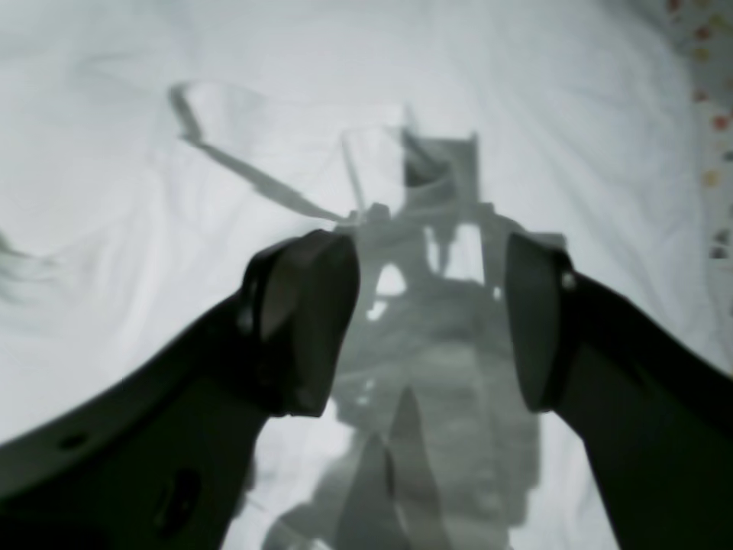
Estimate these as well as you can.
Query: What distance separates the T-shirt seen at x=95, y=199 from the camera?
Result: 21.2 centimeters.
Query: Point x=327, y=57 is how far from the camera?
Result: 22.2 centimeters.
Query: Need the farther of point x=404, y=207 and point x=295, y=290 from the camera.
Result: Point x=404, y=207.
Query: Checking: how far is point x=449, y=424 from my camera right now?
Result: 19.6 centimeters.
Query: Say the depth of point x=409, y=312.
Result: 20.2 centimeters.
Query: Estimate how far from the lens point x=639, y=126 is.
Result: 21.2 centimeters.
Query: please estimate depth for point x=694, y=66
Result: 21.6 centimeters.
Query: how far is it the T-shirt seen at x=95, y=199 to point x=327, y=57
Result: 13.2 centimeters.
